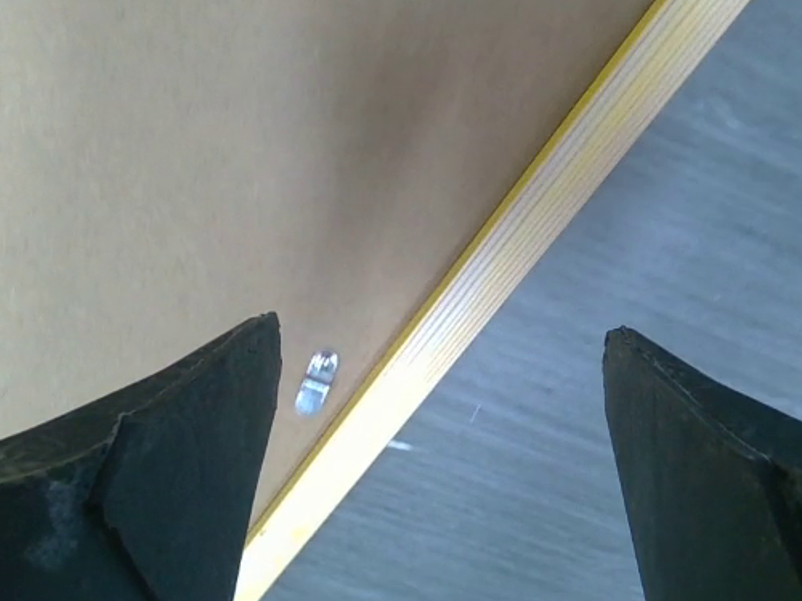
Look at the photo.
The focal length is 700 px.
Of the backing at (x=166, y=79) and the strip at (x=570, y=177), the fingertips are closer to the strip.
